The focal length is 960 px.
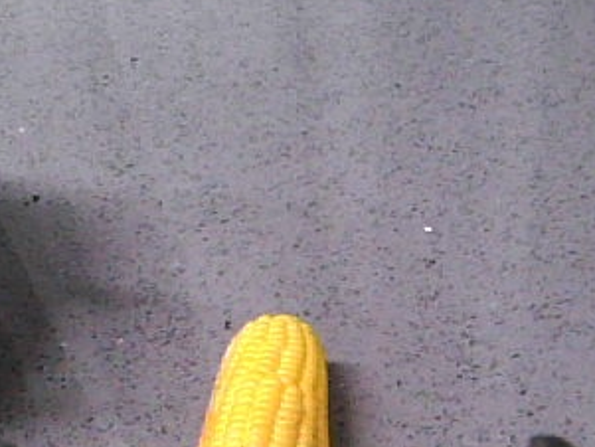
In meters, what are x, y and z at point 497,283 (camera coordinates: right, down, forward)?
(0.088, 0.027, 0.428)

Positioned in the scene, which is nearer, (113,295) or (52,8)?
(113,295)

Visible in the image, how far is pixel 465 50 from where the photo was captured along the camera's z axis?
1.893 ft

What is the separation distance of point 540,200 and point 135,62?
0.889ft

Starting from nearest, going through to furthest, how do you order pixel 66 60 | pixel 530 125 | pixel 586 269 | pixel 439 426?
pixel 439 426 < pixel 586 269 < pixel 530 125 < pixel 66 60

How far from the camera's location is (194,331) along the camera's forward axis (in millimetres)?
423

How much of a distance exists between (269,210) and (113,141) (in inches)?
4.46

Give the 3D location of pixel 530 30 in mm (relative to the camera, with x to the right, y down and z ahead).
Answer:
(139, -115, 587)

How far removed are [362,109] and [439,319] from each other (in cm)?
16.5

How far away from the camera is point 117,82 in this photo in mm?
586

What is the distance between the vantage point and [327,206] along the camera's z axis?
47.9 centimetres

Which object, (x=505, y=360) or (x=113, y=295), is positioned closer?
(x=505, y=360)

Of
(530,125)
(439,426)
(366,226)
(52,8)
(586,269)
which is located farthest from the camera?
(52,8)

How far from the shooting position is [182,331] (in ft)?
1.39

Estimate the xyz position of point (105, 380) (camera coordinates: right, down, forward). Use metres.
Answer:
(-0.081, 0.066, 0.405)

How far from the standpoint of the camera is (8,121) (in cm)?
56.5

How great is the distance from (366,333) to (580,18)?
0.28 m

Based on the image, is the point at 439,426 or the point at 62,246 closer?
the point at 439,426

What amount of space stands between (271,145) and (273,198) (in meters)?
0.05

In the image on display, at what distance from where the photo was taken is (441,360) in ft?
1.30

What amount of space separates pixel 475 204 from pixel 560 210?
0.04 m

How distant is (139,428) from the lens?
385mm

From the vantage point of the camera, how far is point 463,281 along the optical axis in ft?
1.41
